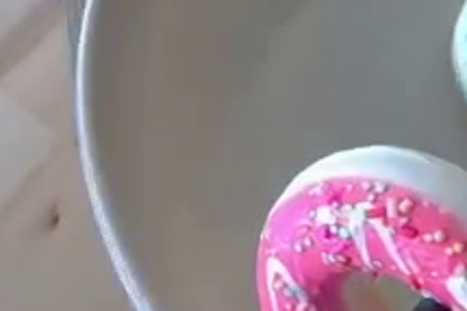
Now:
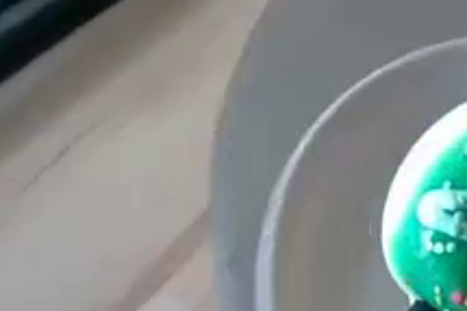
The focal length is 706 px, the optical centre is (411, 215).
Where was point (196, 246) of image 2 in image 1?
[45, 31]
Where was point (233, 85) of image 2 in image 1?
out of view
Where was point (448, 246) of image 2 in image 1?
moved
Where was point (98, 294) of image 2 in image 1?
out of view
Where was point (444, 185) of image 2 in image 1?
moved
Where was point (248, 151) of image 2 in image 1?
out of view
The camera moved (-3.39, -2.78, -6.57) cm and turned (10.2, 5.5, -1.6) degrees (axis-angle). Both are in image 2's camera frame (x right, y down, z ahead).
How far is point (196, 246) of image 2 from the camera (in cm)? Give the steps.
Match in image 1: (45, 31)
Lens distortion: small
With the camera's turn undone = (45, 31) rotated by (-10.2, -5.5, 1.6) degrees = (-28, 143)
Parallax in x = -28 - 196 = -224 px
Pixels from centre = -28 - 411 = -439 px
Depth = (focal length · move right - pixels from centre · move ahead) / parallax = (706 · (-3.39) - (-439) · (-6.57)) / (-224) = (-2393.34 - 2884.23) / (-224) = -5277.57 / (-224) = 23.6 cm
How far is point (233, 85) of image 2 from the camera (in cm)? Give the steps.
Match in image 1: out of view, so can't triangulate
Estimated depth ≈ 26.8 cm
